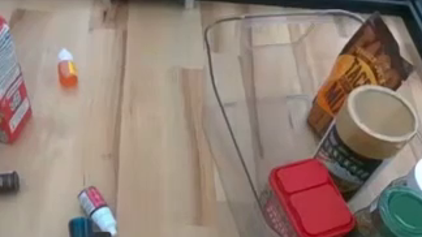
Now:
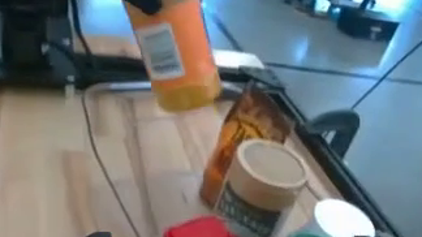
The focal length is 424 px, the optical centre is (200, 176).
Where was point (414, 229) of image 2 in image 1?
out of view
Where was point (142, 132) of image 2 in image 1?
[256, 49]
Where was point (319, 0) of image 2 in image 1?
out of view
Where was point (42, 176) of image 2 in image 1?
[163, 94]
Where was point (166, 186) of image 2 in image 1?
[274, 110]
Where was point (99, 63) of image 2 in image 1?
out of view
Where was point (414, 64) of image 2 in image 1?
out of view
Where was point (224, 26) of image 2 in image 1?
out of view
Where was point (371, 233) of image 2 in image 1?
out of view
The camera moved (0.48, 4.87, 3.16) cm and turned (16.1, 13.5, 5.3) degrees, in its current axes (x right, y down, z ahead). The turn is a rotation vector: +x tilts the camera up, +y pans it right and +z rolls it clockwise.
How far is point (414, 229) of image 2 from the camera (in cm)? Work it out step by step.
In image 1: out of view, so can't triangulate
Depth: about 193.8 cm
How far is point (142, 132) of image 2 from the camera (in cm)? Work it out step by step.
In image 1: (256, 49)
Lens distortion: small
Corrected for the turn = (256, 49) rotated by (-16.1, -13.5, -5.3) degrees = (149, 172)
Parallax in y = 172 - 132 = 40 px
Pixels from centre = 172 - 176 = -4 px
Depth = (focal length * move down - pixels from centre * move ahead) / parallax = (424 * 4.87 - (-4) * 3.16) / 40 = (2064.88 - (-12.64)) / 40 = 2077.52 / 40 = 51.9 cm
